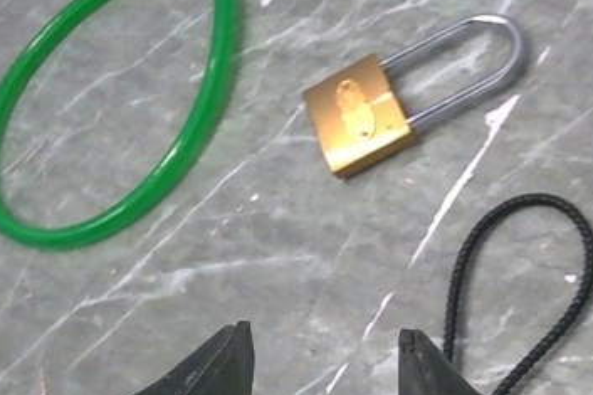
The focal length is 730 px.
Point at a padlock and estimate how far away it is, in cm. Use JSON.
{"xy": [368, 130], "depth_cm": 36.8}
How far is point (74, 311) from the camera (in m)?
0.421
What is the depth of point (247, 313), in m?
0.375
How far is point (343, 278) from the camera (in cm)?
36.2
